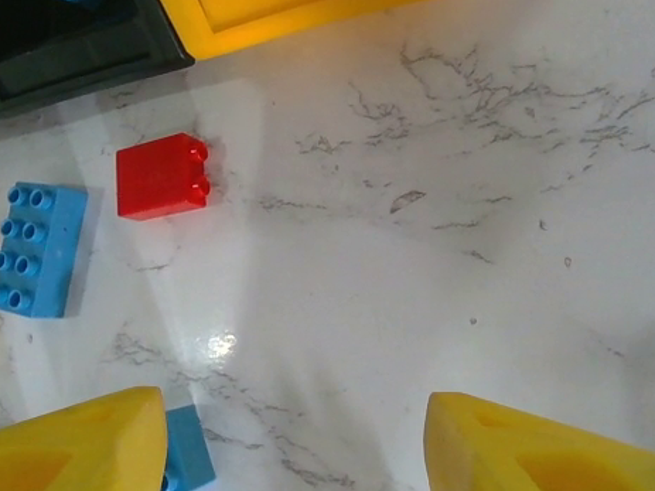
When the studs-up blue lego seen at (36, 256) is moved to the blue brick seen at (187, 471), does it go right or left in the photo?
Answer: right
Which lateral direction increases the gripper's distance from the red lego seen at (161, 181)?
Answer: right
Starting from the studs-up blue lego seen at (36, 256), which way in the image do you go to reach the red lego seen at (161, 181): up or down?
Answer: up
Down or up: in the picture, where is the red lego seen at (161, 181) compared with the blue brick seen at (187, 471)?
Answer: up
